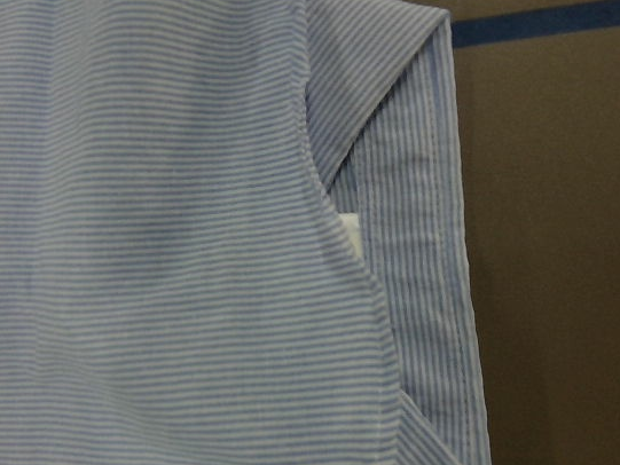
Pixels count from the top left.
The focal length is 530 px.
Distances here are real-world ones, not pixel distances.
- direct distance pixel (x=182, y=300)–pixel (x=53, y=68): 4 in
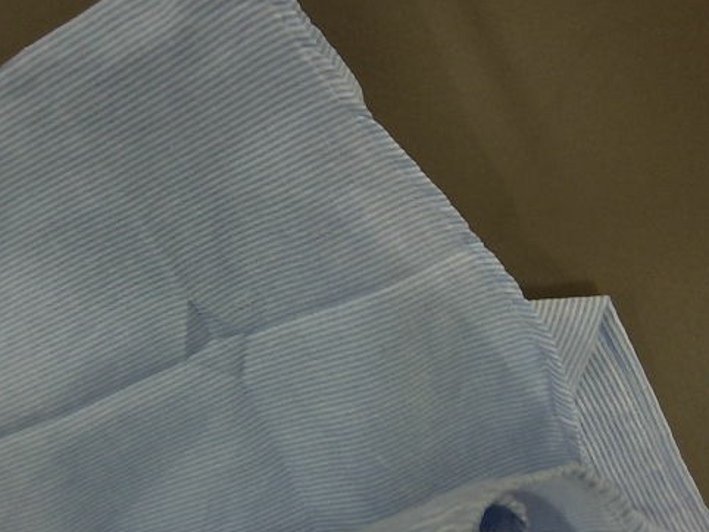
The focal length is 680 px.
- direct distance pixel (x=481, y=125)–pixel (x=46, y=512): 10 in
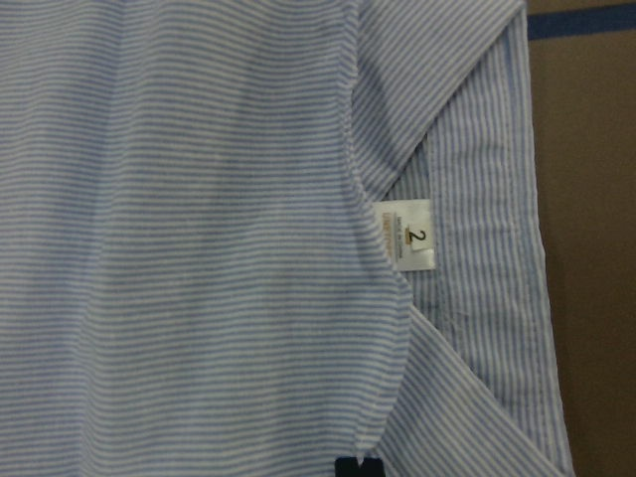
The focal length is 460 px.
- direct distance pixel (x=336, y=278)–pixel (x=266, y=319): 1 in
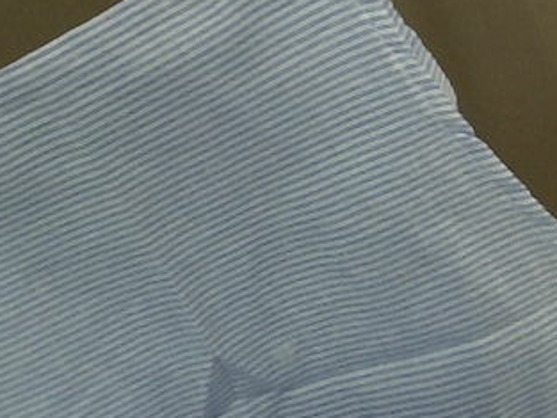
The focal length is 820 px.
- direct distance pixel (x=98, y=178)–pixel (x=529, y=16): 5 in
